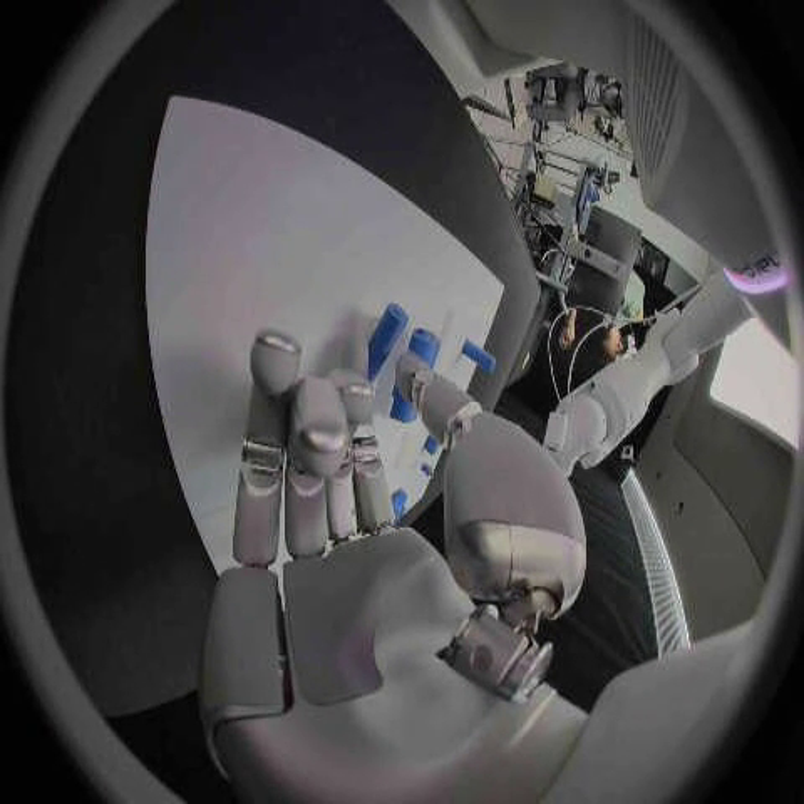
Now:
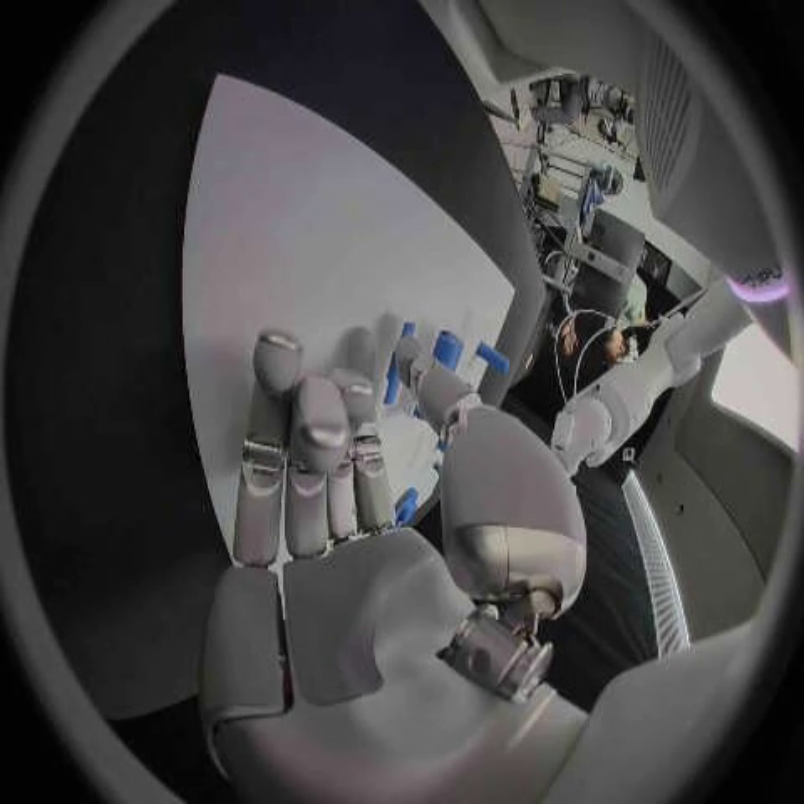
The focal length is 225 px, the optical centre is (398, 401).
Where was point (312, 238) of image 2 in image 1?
[278, 246]
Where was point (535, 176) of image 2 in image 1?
[530, 174]
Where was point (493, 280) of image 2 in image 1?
[481, 279]
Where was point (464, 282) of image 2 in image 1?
[446, 281]
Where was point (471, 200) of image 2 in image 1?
[451, 198]
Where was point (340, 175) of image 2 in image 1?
[305, 181]
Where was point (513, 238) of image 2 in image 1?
[501, 236]
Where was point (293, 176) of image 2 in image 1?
[257, 187]
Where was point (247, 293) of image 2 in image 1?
[216, 303]
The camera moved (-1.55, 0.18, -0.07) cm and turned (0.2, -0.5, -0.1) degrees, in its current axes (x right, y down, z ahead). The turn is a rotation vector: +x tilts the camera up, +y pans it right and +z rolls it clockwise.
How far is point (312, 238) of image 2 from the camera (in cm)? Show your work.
Match in image 1: (278, 246)
Lens distortion: too large to triangulate
Depth by eye ≈ 8.7 cm
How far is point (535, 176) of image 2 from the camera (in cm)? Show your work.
Match in image 1: (530, 174)
Lens distortion: too large to triangulate
Depth by eye ≈ 88.0 cm
